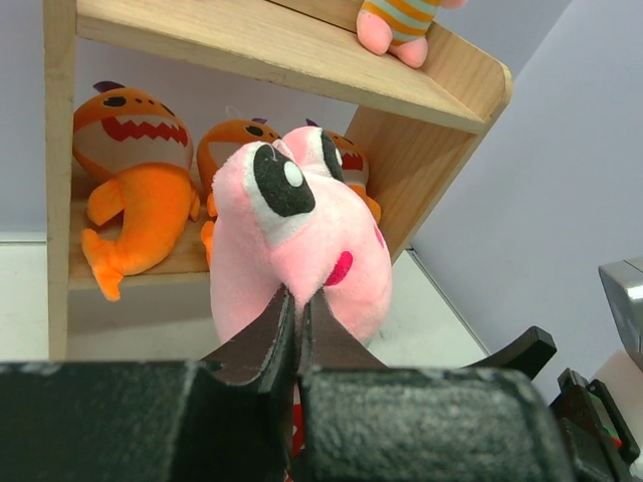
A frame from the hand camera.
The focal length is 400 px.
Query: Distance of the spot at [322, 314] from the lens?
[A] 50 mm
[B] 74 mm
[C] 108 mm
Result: [C] 108 mm
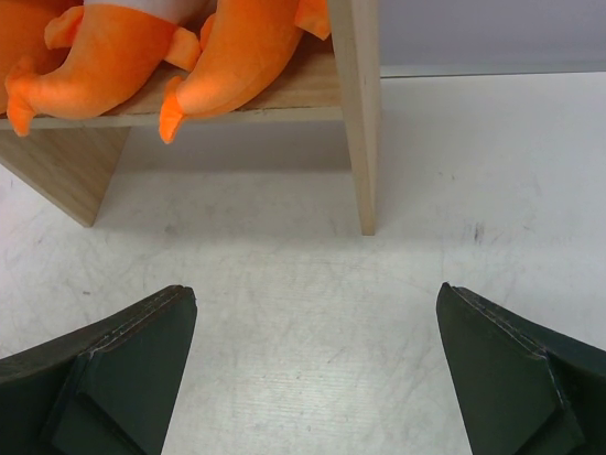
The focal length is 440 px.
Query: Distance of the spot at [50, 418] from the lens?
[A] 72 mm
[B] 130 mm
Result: [A] 72 mm
